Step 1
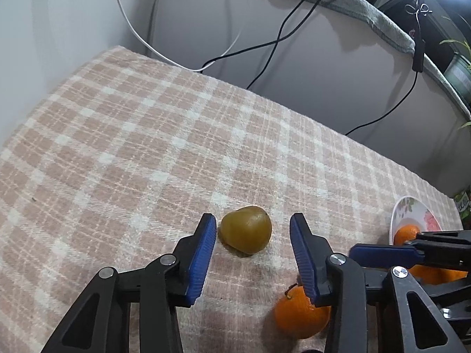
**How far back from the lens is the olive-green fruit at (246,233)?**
Roughly 5.1 inches from the viewpoint.

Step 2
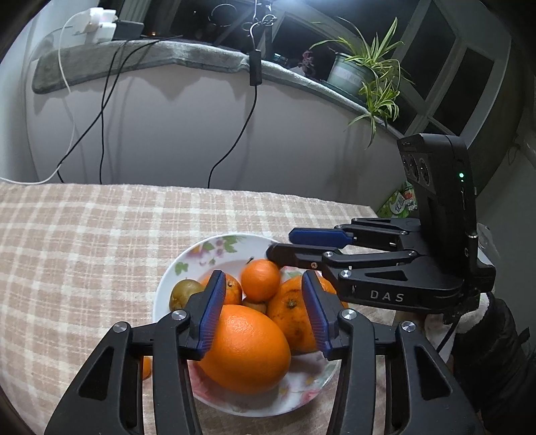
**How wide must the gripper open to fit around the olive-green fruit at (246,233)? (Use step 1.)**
Approximately 1.4 inches.

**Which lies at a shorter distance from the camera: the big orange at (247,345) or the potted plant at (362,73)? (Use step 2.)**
The big orange is nearer the lens.

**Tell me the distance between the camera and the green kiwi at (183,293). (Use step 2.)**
5.4 inches or so.

